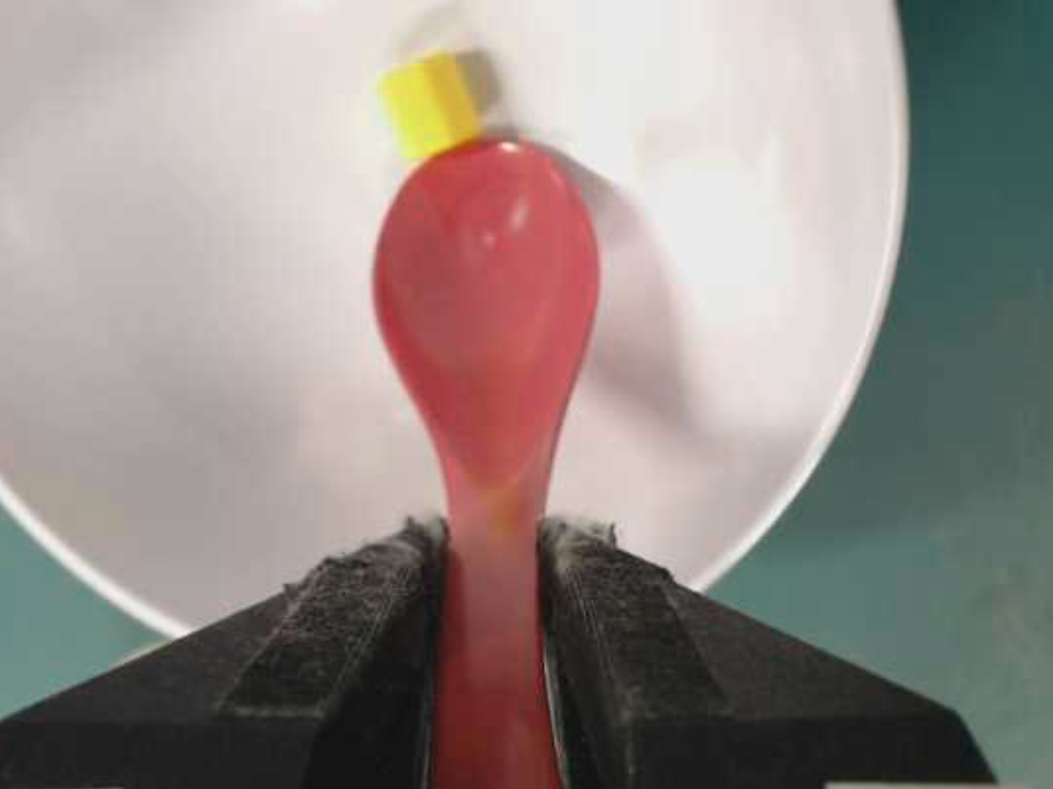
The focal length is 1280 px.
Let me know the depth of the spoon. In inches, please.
7

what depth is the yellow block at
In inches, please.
8

